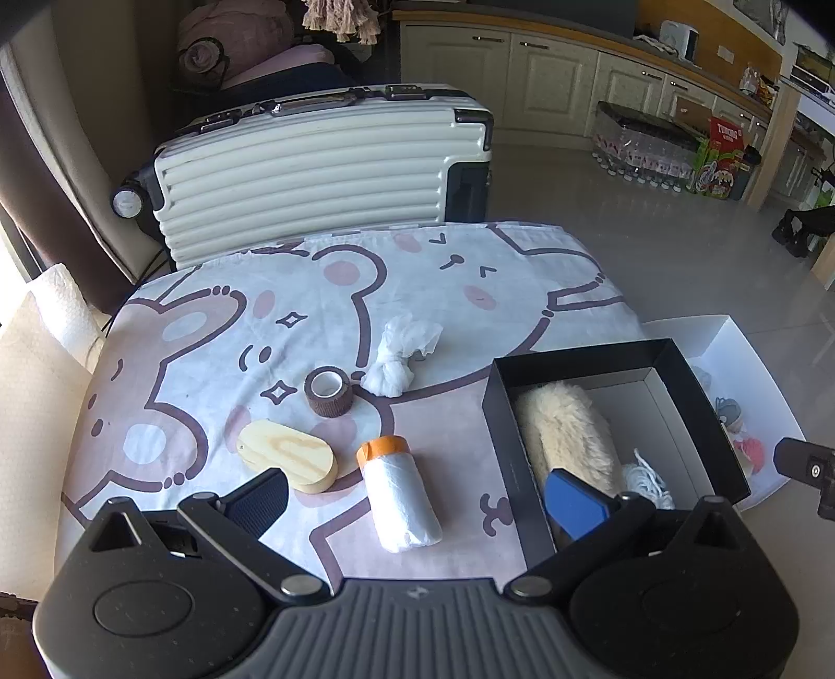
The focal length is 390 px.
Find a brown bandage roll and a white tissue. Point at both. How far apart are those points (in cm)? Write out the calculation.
Brown bandage roll: pixel (329, 392), depth ≈ 36.5 cm
White tissue: pixel (390, 375), depth ≈ 35.6 cm
Gap in the image plane ≈ 6.1 cm
Depth gap = 36.5 − 35.6 = 0.9 cm
Total distance = √(gap in the image plane² + depth gap²) = √(6.1² + 0.9²) = 6.2 cm
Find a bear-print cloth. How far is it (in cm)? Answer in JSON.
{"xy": [215, 347], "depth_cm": 41.4}
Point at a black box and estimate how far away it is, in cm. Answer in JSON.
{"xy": [645, 387], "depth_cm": 38.1}
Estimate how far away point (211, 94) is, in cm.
48.6
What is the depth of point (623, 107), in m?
1.068
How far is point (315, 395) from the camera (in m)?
0.346
